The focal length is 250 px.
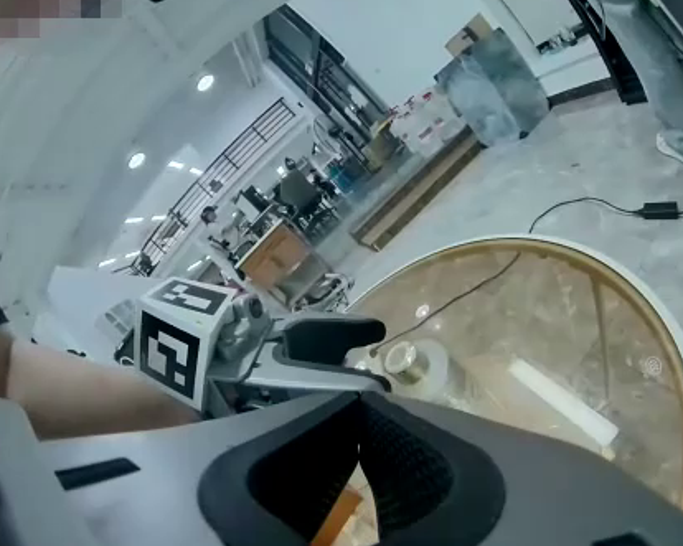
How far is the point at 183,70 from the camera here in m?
2.030

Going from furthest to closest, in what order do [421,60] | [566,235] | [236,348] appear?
[421,60] → [566,235] → [236,348]

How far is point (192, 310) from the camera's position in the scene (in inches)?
6.79

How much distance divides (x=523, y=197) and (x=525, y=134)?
978 mm

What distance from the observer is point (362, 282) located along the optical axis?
77.36 inches

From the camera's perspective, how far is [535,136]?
4.713 feet

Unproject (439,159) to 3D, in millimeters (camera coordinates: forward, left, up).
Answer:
(2386, -1036, 1217)

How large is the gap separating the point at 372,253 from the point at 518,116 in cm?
172.4

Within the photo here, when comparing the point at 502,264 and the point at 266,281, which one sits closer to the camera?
the point at 502,264

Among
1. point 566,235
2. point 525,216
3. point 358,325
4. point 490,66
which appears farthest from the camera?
point 490,66

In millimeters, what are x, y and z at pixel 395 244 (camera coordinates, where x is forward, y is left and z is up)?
(2016, -443, 234)

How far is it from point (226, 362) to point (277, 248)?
2.276 m

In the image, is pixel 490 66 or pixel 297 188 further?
pixel 297 188

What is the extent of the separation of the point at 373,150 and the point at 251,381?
479.5cm

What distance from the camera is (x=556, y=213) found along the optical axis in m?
0.848

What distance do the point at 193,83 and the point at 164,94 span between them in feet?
17.205

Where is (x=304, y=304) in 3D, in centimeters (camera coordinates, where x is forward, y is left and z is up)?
(229.4, 34.7, -29.2)

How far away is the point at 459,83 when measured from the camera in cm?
164.2

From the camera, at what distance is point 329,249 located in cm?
288.5

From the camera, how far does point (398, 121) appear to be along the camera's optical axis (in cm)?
255.0

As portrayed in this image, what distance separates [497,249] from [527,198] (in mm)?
1092

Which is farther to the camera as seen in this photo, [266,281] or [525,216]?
[266,281]

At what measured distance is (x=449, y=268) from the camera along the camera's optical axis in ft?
1.390
